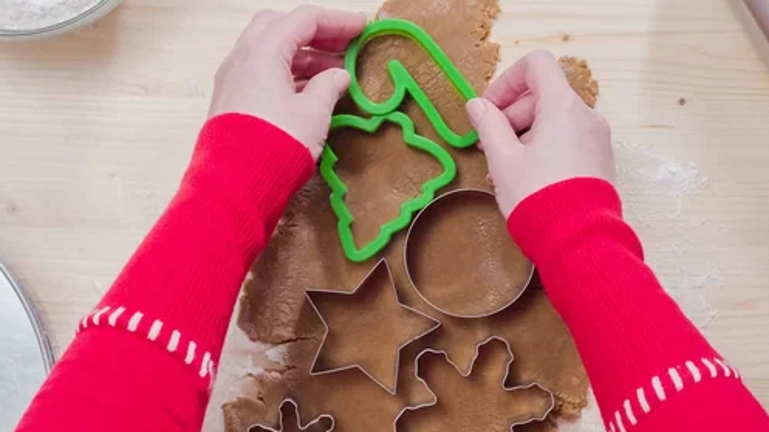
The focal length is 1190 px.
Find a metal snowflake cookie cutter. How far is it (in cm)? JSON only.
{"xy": [511, 423], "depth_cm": 71.7}
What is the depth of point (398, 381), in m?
0.726
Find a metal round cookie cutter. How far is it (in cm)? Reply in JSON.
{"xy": [424, 293], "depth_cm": 73.3}
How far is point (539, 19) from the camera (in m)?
0.763
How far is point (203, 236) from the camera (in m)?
0.643
